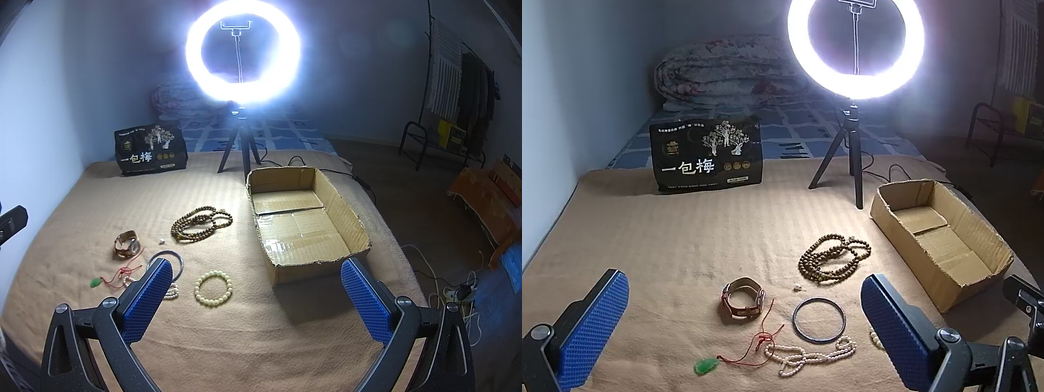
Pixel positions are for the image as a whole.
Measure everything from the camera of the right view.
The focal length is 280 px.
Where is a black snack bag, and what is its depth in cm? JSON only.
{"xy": [707, 157], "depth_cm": 57.2}
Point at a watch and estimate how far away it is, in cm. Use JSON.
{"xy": [743, 301], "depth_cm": 35.5}
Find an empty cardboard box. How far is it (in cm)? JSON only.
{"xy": [942, 241], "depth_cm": 40.3}
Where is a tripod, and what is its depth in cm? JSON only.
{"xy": [854, 140], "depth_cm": 50.7}
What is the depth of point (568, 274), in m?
0.385
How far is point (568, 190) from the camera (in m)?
0.582
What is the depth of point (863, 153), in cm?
75.0
